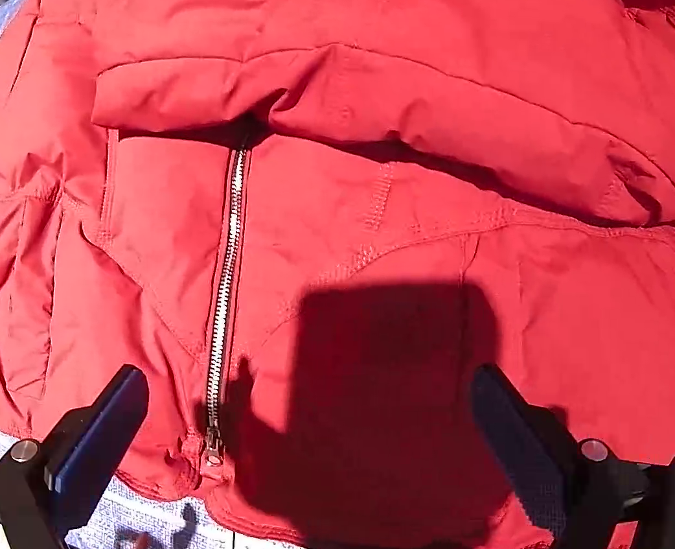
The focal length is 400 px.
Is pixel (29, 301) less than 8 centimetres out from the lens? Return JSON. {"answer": false}
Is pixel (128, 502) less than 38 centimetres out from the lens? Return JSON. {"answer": true}
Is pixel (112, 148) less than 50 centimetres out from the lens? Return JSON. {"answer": true}
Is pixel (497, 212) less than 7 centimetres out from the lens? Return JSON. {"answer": false}
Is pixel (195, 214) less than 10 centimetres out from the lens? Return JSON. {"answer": false}
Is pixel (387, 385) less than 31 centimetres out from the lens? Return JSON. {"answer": true}
